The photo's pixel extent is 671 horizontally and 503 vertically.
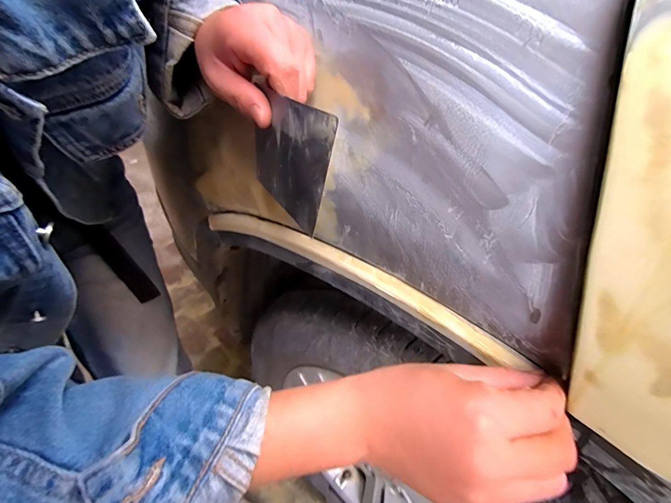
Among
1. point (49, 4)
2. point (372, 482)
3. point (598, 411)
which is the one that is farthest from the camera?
point (372, 482)

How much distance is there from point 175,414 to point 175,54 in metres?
0.26

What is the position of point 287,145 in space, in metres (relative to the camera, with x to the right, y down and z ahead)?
(-0.030, -0.067, 0.218)

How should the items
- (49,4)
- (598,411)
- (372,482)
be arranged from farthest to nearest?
(372,482), (598,411), (49,4)

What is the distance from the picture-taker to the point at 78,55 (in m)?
0.18

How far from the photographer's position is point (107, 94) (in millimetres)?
236

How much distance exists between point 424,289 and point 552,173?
12.0cm

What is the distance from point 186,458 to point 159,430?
21 mm

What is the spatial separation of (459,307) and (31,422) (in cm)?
26.7

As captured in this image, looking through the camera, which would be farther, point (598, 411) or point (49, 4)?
point (598, 411)

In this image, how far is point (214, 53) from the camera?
23.7 centimetres

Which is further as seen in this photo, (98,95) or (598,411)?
(98,95)

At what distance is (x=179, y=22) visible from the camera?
0.854 feet

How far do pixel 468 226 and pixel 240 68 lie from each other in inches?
7.51

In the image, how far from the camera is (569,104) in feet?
0.60

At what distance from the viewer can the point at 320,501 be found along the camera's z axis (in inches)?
34.91

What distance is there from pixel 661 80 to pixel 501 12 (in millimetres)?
93

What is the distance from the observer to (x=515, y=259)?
21.2 cm

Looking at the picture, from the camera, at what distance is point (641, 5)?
0.487ft

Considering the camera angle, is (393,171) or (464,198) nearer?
(464,198)

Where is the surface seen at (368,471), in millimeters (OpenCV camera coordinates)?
(65, 437, 683)

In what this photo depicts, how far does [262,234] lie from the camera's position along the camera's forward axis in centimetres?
39.7

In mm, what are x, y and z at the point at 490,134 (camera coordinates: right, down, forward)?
(94, -71, 209)
